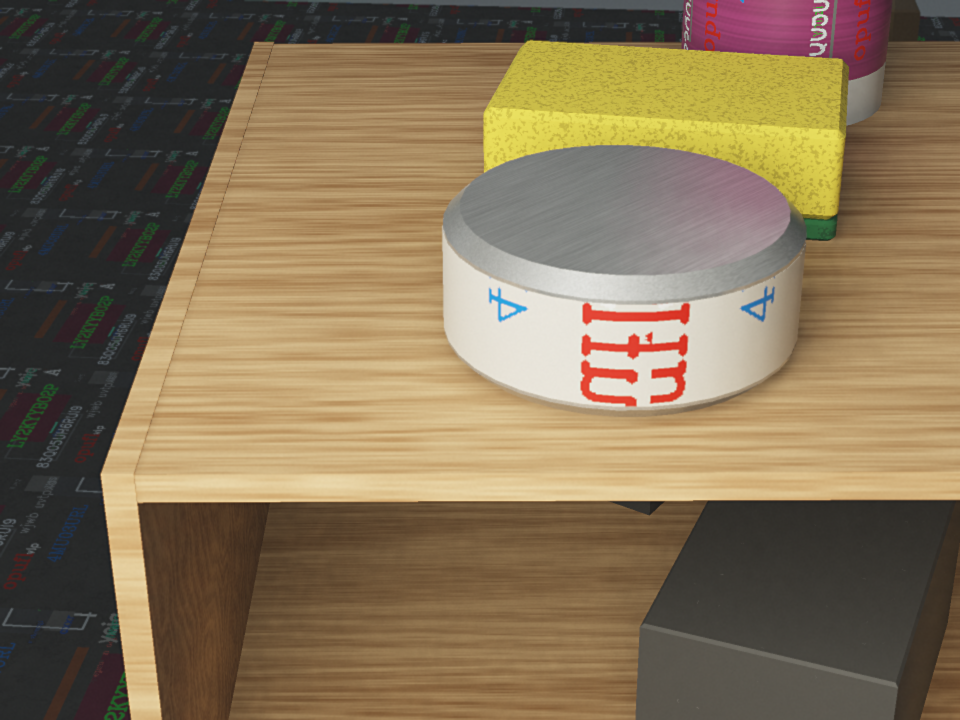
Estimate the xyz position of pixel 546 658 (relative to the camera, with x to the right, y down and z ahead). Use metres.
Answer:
(0.020, 0.091, 0.536)

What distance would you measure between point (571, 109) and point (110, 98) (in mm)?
4041

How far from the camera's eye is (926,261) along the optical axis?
466 mm

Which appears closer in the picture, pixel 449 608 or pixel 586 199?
pixel 586 199

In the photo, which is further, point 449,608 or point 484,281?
point 449,608

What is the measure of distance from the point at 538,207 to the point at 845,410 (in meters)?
0.084

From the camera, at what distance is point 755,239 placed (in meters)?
0.394

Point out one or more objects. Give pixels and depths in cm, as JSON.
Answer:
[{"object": "sponge", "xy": [684, 111], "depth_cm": 47.7}]

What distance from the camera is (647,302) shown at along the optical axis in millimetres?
377

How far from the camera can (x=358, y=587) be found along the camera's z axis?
56.8 cm

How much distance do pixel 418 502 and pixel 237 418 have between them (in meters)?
0.223

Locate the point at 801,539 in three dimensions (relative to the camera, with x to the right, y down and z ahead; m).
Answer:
(0.086, 0.048, 0.470)

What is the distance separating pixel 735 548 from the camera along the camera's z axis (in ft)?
1.531

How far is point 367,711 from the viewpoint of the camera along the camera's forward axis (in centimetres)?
51.4

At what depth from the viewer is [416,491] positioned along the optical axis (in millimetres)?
376

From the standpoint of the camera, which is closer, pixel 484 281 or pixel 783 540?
pixel 484 281

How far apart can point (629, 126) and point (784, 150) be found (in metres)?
0.042

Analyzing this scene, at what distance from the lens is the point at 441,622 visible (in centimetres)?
55.2
